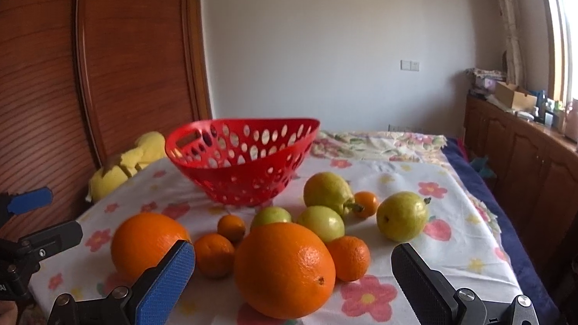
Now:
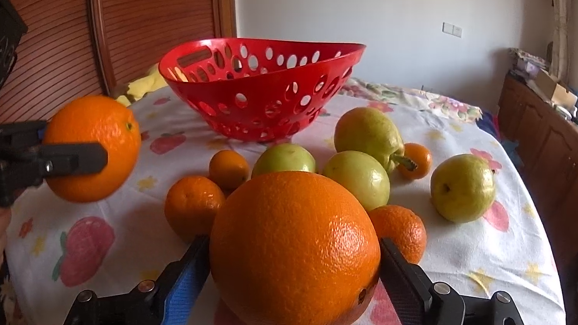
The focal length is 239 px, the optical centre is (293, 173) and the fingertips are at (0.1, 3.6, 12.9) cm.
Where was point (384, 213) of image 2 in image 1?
[337, 241]
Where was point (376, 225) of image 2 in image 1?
[330, 248]
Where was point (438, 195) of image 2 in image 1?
[381, 225]
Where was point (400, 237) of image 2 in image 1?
[348, 253]
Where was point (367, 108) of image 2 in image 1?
[325, 172]
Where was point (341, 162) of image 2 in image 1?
[307, 214]
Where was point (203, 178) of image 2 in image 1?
[217, 235]
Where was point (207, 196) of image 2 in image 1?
[223, 246]
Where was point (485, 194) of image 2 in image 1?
[416, 217]
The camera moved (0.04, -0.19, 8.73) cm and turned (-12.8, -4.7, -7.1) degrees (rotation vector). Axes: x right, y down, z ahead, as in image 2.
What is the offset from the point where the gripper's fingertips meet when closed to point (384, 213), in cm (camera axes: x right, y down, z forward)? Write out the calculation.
In image 1: (337, 241)
Lens distortion: too large to triangulate
Depth ≈ 12.9 cm
Right of the camera ≈ 5.2 cm
Down from the camera ≈ 2.3 cm
From the fingertips = (right, down, depth) − fingertips = (5.2, 2.3, 12.9) − (0.1, 3.6, 12.9) = (5.1, -1.3, 0.0) cm
Between the fingers? no
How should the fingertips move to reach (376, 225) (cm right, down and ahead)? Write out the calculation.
In image 1: (330, 248)
Lens distortion: too large to triangulate
Depth ≈ 12.7 cm
Right of the camera ≈ 4.7 cm
Down from the camera ≈ 3.0 cm
From the fingertips = (right, down, depth) − fingertips = (4.7, 3.0, 12.7) − (0.1, 3.6, 12.9) = (4.6, -0.6, -0.2) cm
Between the fingers? maybe
